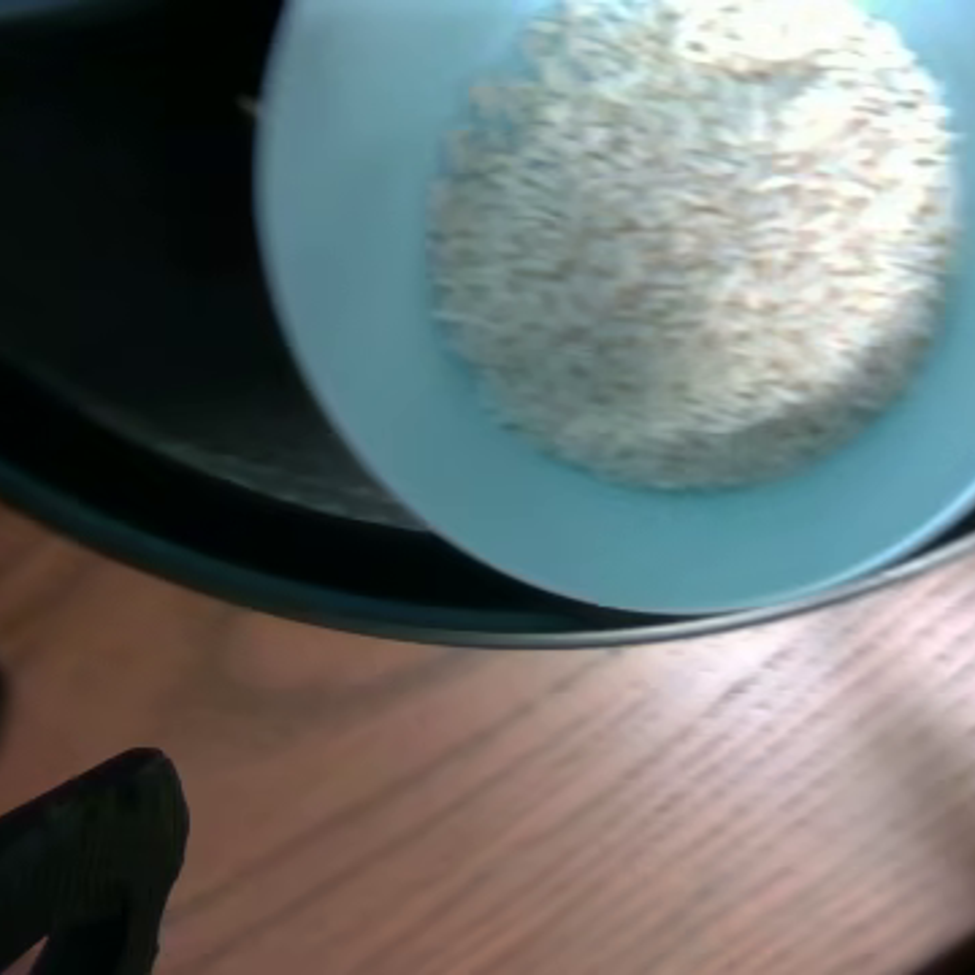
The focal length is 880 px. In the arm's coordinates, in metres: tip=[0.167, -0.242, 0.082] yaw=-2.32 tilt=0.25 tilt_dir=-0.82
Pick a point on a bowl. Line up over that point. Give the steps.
Bowl: pixel (673, 553)
Where the gripper would land: (594, 587)
Error right in the image ~ 0.014 m
Error up in the image ~ 0.012 m
Image right, in the arm's axes = (cos(yaw), sin(yaw)) = (cos(-2.32), sin(-2.32)) = (-0.681, -0.732)
Image up, in the arm's axes = (-sin(yaw), cos(yaw)) = (0.732, -0.681)
Move = error right * image right + error up * image up = 0.014 * (-0.681, -0.732) + 0.012 * (0.732, -0.681) = (-0.001, -0.018) m
Goal = tip + move = (0.167, -0.242) + (-0.001, -0.018) = (0.166, -0.260) m
Length of the move = sqrt((-0.001)**2 + (-0.018)**2) = 0.018 m
Lined up to begin with (within 0.02 m)? 0.018 < 0.02, so yes
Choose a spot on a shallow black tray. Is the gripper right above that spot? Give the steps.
Shallow black tray: pixel (101, 391)
Where the gripper would land: (594, 587)
Error right in the image ~ -0.096 m
Error up in the image ~ 0.035 m
Image right, in the arm's axes = (cos(yaw), sin(yaw)) = (cos(-2.32), sin(-2.32)) = (-0.681, -0.732)
Image up, in the arm's axes = (-sin(yaw), cos(yaw)) = (0.732, -0.681)
Move = error right * image right + error up * image up = -0.096 * (-0.681, -0.732) + 0.035 * (0.732, -0.681) = (0.091, 0.046) m
Goal = tip + move = (0.167, -0.242) + (0.091, 0.046) = (0.258, -0.196) m
Length of the move = sqrt(0.091**2 + 0.046**2) = 0.102 m
Lined up (within 0.02 m)? 0.102 >= 0.02, so no
